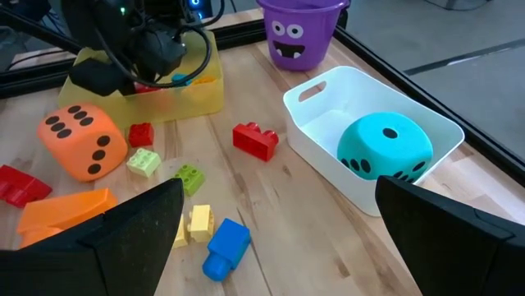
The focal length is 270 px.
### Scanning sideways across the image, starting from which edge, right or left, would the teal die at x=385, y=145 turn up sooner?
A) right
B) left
A) right

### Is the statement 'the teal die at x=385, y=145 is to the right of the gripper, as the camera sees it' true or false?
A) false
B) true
B) true

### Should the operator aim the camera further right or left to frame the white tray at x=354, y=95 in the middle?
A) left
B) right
B) right

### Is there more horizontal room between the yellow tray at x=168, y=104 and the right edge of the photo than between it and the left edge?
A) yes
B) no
A) yes

